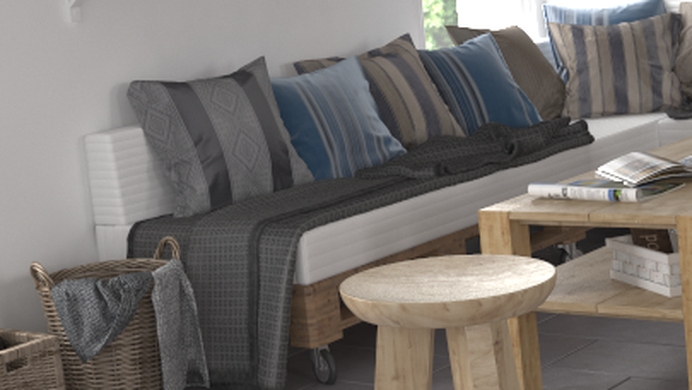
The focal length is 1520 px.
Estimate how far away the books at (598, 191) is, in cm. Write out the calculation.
Endpoints: (527, 189), (676, 189)
True size ≈ 36.7 cm
Size in the image = 676 − 527 = 149 px
Distance = focal length × true size / size in the image = 1520 × 36.7 / 149 = 374.4 cm
